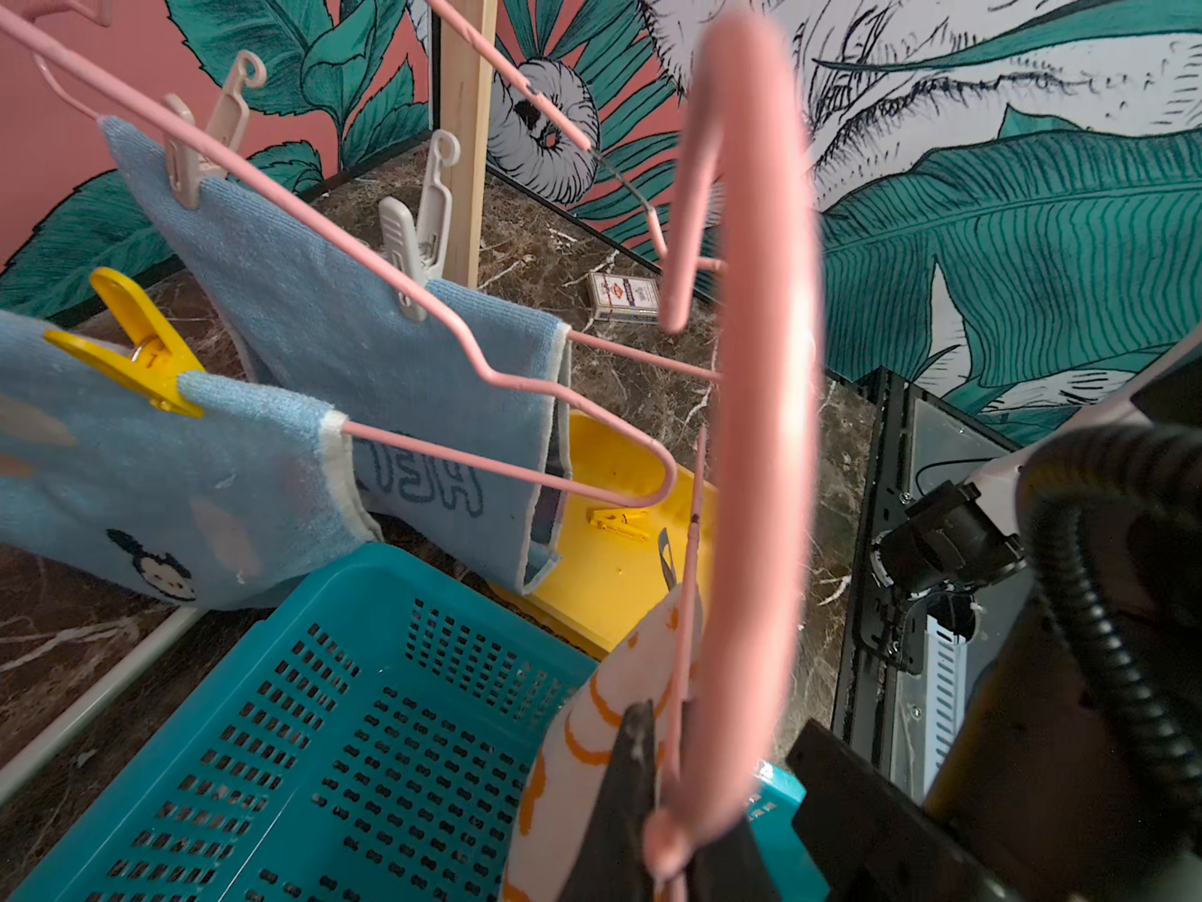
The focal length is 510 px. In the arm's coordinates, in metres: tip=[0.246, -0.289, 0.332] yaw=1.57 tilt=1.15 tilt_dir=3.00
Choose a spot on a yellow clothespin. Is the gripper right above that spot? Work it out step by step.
Yellow clothespin: pixel (161, 358)
Spot straight below the gripper: (657, 722)
Offset right in the picture ≈ -0.154 m
Offset up in the picture ≈ 0.103 m
Picture right, in the arm's axes = (cos(yaw), sin(yaw)) = (cos(1.57), sin(1.57)) = (0.001, 1.000)
Picture up, in the arm's axes = (-sin(yaw), cos(yaw)) = (-1.000, 0.001)
Move = offset right × picture right + offset up × picture up = -0.154 × (0.001, 1.000) + 0.103 × (-1.000, 0.001) = (-0.103, -0.154) m
New position = tip + move = (0.246, -0.289) + (-0.103, -0.154) = (0.143, -0.443) m
Distance to move = √((-0.103)² + (-0.154)²) = 0.185 m
Lined up (within 0.02 m)? 0.185 ≥ 0.02, so no
